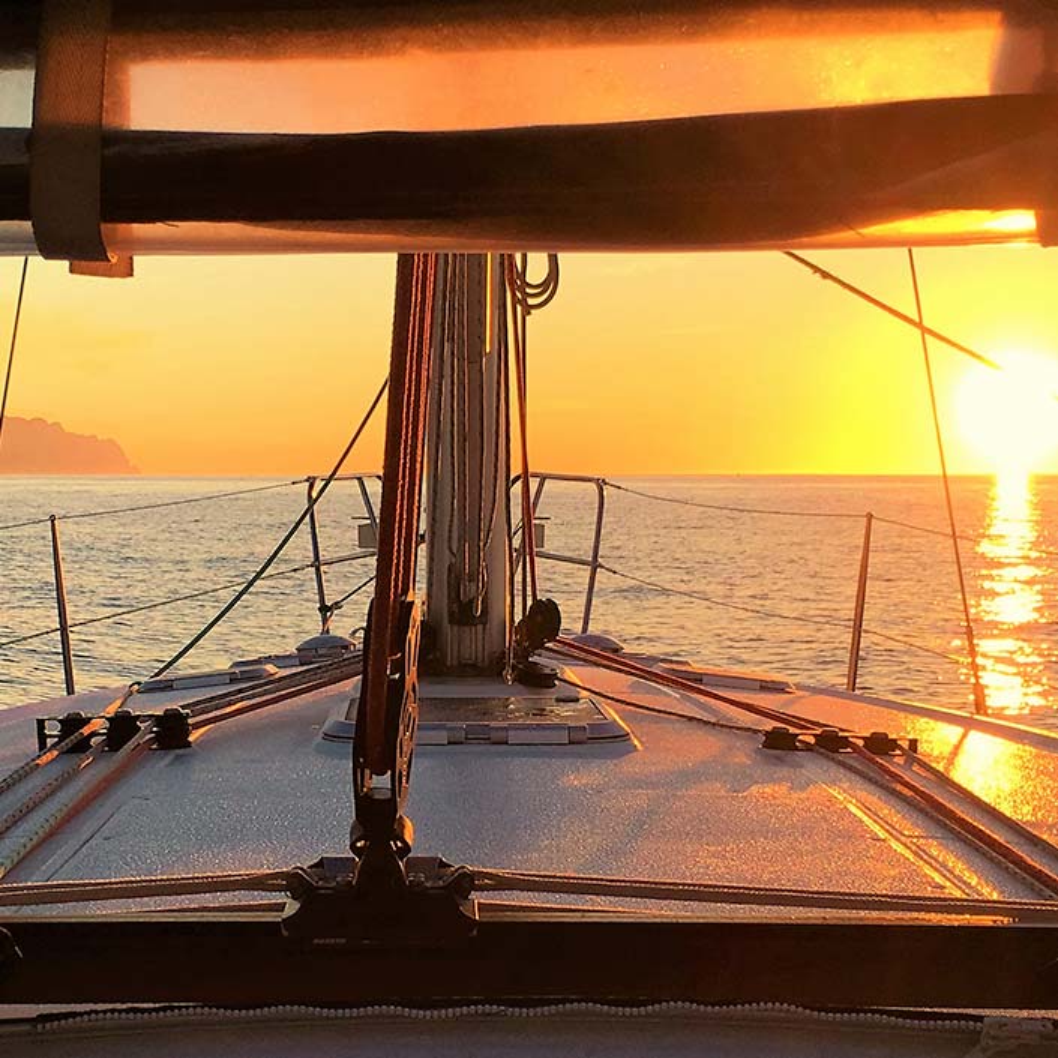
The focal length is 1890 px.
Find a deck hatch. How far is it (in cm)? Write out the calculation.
Pixel: (506, 721)
Edges: (323, 730), (620, 721)
Size in the image = sqrt((620 - 323)^2 + (730 - 721)^2) = 297 px
True size: about 59.1 cm
Depth = focal length * true size / size in the image = 1890 * 59.1 / 297 = 376.1 cm
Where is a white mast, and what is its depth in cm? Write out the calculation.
Pixel: (465, 473)
Edges: (465, 674), (468, 254)
Size in the image = sqrt((468 - 465)^2 + (674 - 254)^2) = 420 px
True size: about 91.4 cm
Depth = focal length * true size / size in the image = 1890 * 91.4 / 420 = 411.3 cm
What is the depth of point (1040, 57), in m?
2.355
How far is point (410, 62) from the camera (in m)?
2.359
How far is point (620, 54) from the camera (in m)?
2.360
